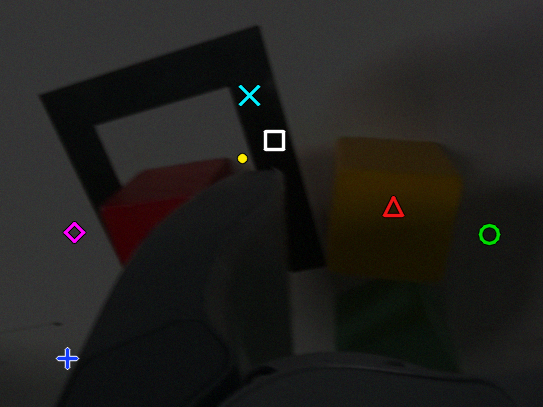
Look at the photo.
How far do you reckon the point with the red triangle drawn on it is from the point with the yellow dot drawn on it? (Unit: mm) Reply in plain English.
From the point with the red triangle drawn on it to the point with the yellow dot drawn on it it is 72 mm.
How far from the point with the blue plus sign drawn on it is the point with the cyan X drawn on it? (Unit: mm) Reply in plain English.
The distance of the point with the cyan X drawn on it from the point with the blue plus sign drawn on it is about 183 mm.
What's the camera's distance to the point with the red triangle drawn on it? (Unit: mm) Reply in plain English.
From the look of it, the point with the red triangle drawn on it is 144 mm from the camera.
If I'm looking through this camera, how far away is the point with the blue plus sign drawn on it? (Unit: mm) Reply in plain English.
The point with the blue plus sign drawn on it appears at a camera distance of 253 mm.
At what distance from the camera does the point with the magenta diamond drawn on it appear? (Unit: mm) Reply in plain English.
The scene depth at the point with the magenta diamond drawn on it is 217 mm.
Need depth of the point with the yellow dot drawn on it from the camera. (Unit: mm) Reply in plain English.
In this image, the depth of the point with the yellow dot drawn on it is roughly 191 mm.
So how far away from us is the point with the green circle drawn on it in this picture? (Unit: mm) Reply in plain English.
The point with the green circle drawn on it is at a depth of 190 mm.
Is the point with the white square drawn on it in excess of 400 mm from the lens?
No
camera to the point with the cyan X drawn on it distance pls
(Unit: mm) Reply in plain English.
The distance from the camera to the point with the cyan X drawn on it is 180 mm.
